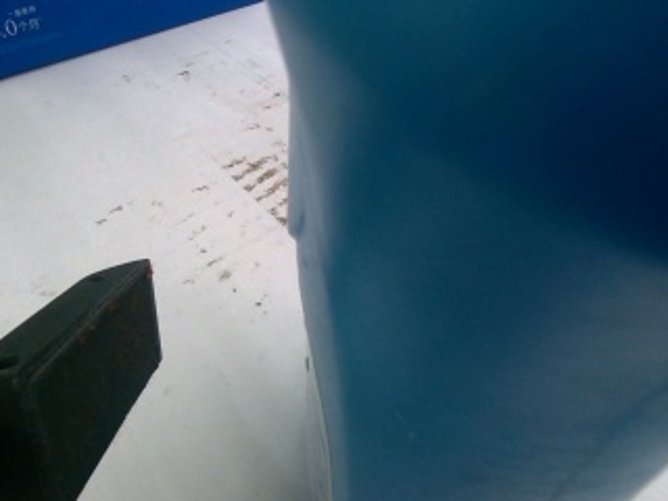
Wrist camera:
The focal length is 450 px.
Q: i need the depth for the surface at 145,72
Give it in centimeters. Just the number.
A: 32.8
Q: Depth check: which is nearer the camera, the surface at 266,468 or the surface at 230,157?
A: surface at 266,468
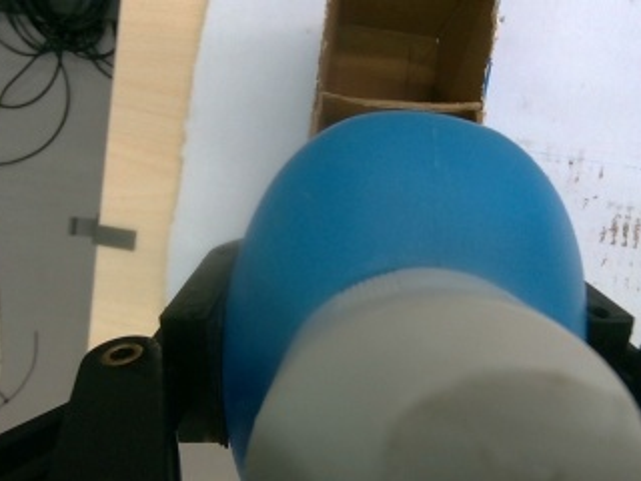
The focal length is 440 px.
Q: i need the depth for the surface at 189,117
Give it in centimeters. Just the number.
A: 41.1
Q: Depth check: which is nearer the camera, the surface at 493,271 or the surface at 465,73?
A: surface at 493,271
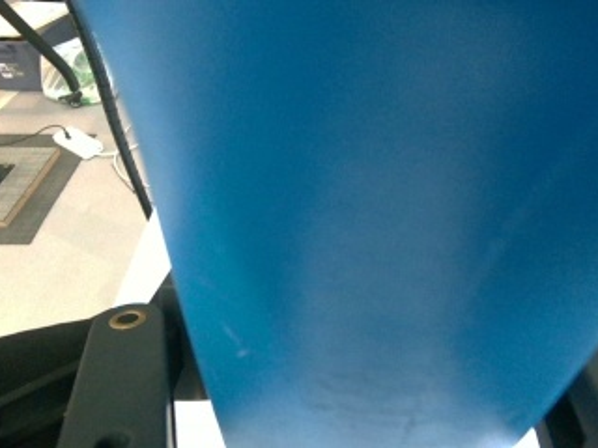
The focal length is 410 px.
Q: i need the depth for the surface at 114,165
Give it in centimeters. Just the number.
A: 138.6
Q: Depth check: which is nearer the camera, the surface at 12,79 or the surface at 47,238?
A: surface at 47,238
